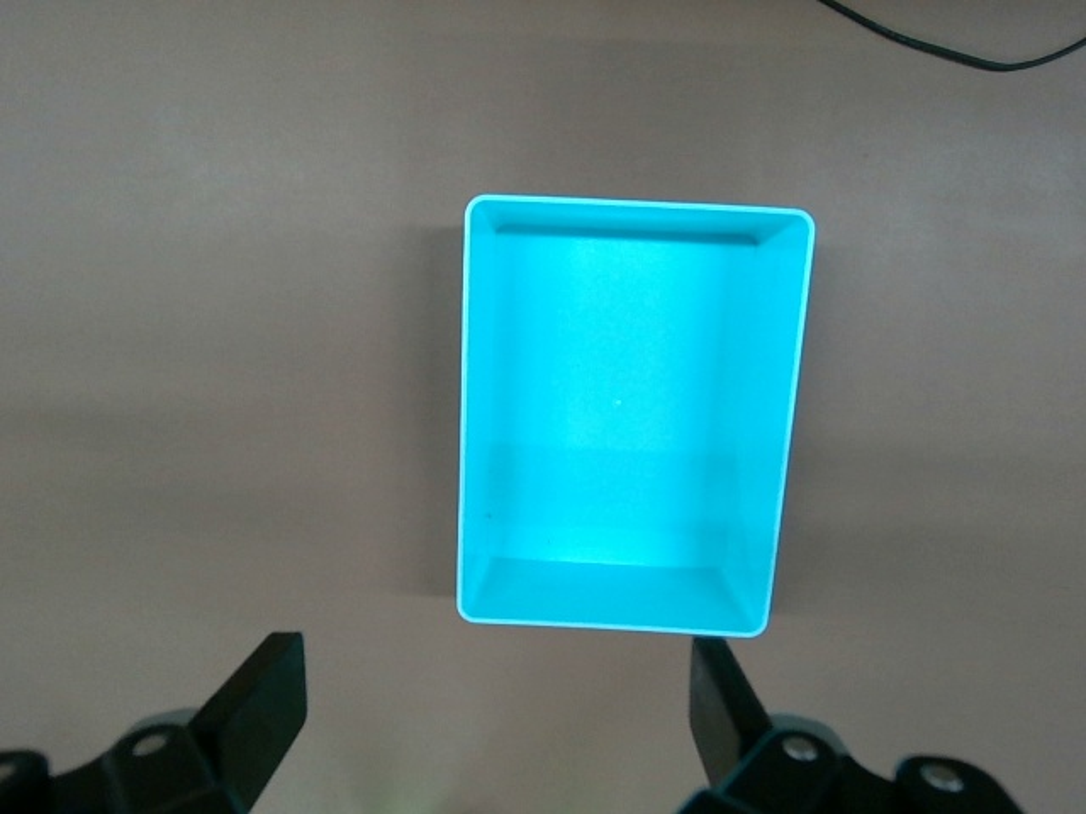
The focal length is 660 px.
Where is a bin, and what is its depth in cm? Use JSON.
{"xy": [637, 207], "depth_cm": 43.9}
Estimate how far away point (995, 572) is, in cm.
57.8
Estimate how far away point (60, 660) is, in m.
0.619
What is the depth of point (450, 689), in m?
0.610
